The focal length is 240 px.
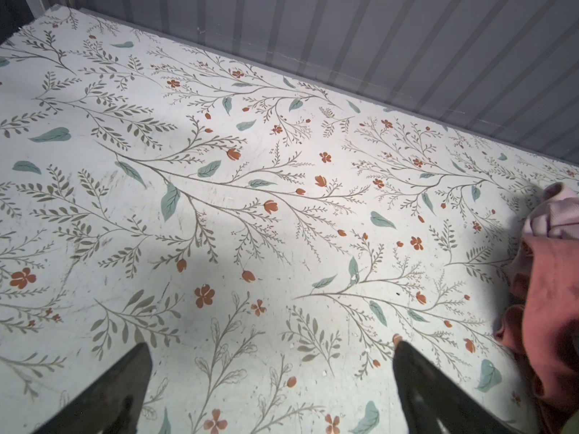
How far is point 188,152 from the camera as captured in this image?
0.843 ft

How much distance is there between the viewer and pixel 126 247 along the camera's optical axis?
0.192m

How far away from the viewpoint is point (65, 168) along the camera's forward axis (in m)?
0.207

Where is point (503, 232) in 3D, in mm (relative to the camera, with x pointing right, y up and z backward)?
(280, -19, -344)

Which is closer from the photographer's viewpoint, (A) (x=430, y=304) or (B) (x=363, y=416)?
(B) (x=363, y=416)

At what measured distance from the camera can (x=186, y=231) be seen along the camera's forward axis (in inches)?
8.41

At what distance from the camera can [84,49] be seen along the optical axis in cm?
28.4

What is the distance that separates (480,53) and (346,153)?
27.2cm

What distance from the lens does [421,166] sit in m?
0.364

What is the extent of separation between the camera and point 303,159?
303mm

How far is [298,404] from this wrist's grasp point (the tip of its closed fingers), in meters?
0.115

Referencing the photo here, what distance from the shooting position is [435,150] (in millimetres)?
395

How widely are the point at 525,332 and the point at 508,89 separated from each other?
0.390 metres

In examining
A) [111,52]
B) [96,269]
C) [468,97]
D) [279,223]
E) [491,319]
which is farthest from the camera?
[468,97]

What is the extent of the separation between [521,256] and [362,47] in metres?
0.340

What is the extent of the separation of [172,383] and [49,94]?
0.297m

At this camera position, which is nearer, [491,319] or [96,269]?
[96,269]

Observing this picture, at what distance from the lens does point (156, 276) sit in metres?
0.189

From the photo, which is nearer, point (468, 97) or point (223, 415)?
point (223, 415)

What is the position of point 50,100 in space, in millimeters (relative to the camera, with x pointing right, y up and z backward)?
(-251, 114, -236)

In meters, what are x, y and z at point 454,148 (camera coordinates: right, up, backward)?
(0.262, 0.102, -0.412)

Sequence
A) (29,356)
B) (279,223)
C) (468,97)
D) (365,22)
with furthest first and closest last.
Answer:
(468,97)
(365,22)
(279,223)
(29,356)

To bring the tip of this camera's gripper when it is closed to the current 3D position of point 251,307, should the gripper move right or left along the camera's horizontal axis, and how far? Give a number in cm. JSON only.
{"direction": "left", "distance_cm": 2.4}

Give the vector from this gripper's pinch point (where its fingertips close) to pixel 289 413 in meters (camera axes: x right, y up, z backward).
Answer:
(0.007, -0.080, -0.080)

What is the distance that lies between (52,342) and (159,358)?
70 mm

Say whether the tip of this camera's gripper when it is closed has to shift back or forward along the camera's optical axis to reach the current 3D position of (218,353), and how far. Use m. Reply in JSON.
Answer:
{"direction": "forward", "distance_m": 0.084}

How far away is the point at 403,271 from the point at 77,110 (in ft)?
1.240
